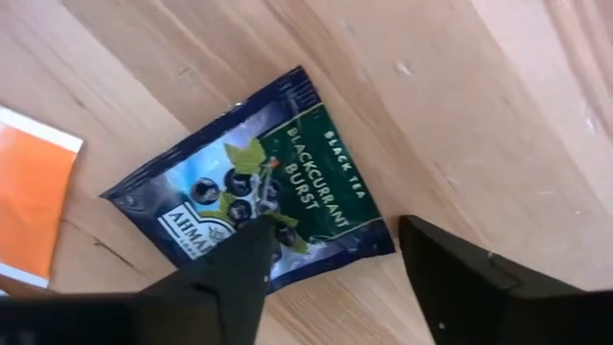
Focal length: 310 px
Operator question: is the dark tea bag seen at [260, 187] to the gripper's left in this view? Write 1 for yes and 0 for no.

1

